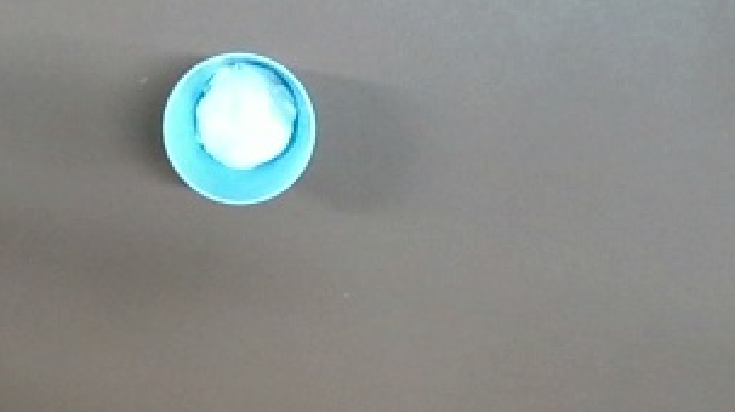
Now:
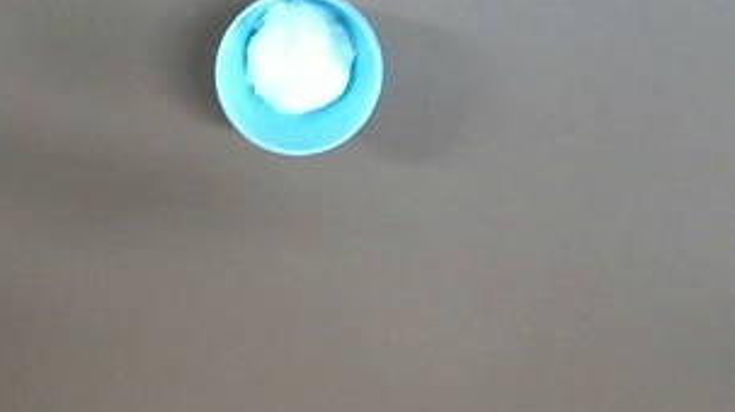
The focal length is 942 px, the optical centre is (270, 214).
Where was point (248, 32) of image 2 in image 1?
[196, 95]
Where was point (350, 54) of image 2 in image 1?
[292, 111]
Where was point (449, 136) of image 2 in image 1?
[392, 185]
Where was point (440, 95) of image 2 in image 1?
[380, 147]
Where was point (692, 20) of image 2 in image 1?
[608, 67]
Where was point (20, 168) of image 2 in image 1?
out of view
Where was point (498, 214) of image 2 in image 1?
[443, 256]
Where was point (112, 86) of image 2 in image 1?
[75, 152]
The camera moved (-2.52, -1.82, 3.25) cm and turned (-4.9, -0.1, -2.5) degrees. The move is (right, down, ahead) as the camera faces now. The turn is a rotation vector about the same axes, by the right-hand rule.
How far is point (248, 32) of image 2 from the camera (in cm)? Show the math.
Same point in image 1: (196, 95)
Lens distortion: small
Corrected for the turn = (196, 95) rotated by (4.9, 0.1, 2.5) degrees = (204, 9)
Disparity in x = 204 - 248 = -44 px
Pixels from centre = 204 - 270 = -66 px
Depth = (focal length * move right - pixels from centre * move ahead) / disparity = (942 * (-2.52) - (-66) * 3.25) / (-44) = (-2373.84 - (-214.5)) / (-44) = -2159.34 / (-44) = 49.1 cm
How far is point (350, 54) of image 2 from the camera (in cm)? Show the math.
Same point in image 1: (292, 111)
Lens distortion: small
Corrected for the turn = (292, 111) rotated by (4.9, 0.1, 2.5) degrees = (300, 30)
Disparity in x = 300 - 350 = -50 px
Pixels from centre = 300 - 270 = 30 px
Depth = (focal length * move right - pixels from centre * move ahead) / disparity = (942 * (-2.52) - 30 * 3.25) / (-50) = (-2373.84 - 97.5) / (-50) = -2471.34 / (-50) = 49.4 cm
